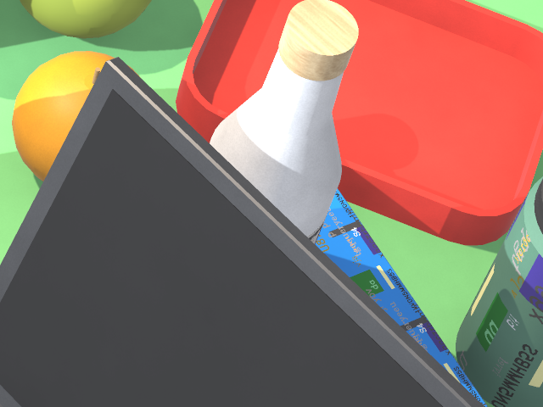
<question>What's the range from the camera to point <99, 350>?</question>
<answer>about 103.7 centimeters</answer>
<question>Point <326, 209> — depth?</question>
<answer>about 104.3 centimeters</answer>
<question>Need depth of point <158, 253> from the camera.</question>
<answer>about 100.0 centimeters</answer>
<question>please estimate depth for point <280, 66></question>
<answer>about 97.9 centimeters</answer>
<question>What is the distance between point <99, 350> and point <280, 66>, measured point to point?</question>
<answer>about 15.7 centimeters</answer>
